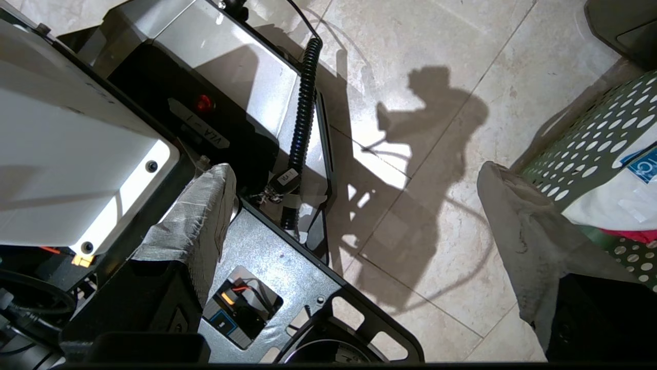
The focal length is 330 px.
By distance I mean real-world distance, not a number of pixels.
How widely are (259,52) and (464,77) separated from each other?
0.421 m

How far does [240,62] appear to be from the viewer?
477mm

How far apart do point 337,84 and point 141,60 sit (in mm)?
363

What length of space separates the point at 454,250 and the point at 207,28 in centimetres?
63.2

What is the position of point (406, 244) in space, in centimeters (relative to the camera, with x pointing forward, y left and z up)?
(75.4, -17.7, -13.2)

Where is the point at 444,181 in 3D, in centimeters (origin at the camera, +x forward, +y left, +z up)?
(70.3, -24.5, 1.0)

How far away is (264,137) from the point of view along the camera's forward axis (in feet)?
1.618

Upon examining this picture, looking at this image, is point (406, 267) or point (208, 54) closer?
point (208, 54)

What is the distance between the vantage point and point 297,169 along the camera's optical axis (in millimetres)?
477

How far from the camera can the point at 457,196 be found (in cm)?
70.5

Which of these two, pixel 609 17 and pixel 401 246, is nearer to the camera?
pixel 609 17

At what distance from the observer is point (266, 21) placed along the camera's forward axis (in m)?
0.711

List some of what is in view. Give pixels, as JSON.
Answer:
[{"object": "coiled black cable", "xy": [303, 103]}, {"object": "basket", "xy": [584, 153]}]

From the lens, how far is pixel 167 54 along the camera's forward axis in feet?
1.642

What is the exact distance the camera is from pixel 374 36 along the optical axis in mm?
683

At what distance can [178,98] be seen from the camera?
0.514 metres

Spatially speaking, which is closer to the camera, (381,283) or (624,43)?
(624,43)

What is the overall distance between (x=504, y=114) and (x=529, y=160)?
4.11 inches
